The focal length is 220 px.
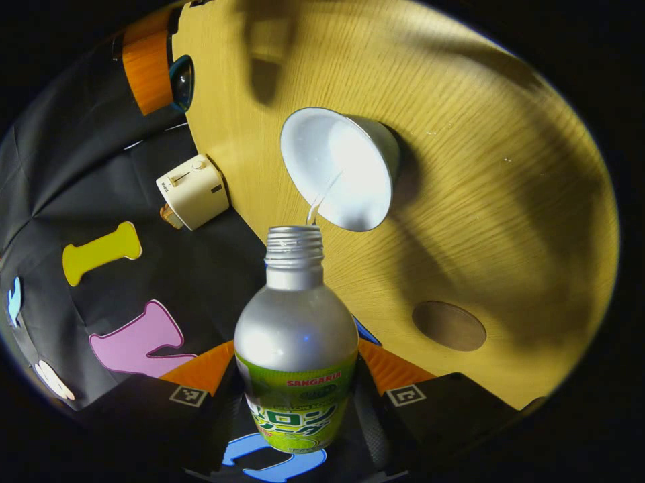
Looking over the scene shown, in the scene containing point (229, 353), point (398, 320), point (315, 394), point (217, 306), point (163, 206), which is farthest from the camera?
point (163, 206)

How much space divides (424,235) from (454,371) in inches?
12.90

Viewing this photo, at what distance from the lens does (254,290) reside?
20.35 inches

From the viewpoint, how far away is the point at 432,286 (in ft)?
0.629

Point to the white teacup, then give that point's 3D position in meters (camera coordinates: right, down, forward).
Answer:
(341, 168), at (0.012, -0.050, 0.123)

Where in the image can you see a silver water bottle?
(295, 335)

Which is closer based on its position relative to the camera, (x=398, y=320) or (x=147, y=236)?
(x=398, y=320)

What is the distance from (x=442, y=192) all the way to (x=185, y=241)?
0.620m

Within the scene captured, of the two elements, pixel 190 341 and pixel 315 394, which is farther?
pixel 190 341

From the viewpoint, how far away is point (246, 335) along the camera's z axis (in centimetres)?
8.2

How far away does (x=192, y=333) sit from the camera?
393 millimetres

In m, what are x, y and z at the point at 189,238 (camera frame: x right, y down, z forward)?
(-0.383, -0.012, 0.535)

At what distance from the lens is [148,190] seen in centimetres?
53.0

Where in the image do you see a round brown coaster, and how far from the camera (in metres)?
(449,325), 0.201 metres

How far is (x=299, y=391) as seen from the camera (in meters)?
0.073

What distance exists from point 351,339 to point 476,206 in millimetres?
115

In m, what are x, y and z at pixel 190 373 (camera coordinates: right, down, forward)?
(-0.063, 0.075, 0.072)

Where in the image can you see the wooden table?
[506, 168]

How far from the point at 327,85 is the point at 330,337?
18.1 cm

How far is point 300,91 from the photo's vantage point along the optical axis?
140mm

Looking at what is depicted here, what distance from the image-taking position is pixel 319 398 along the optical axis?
76 millimetres
